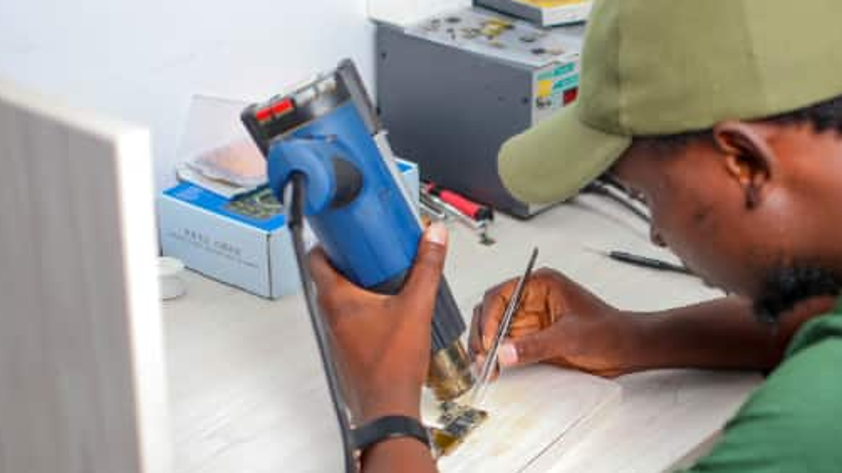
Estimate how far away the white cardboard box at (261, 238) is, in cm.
158.2
